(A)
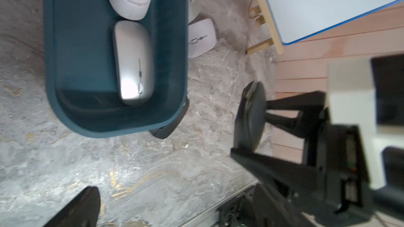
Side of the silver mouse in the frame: left.
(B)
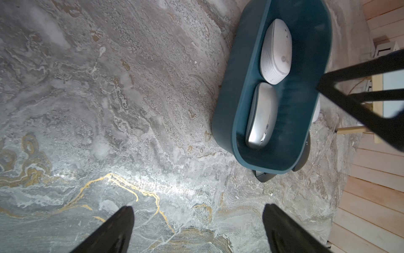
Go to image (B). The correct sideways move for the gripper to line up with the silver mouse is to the right.
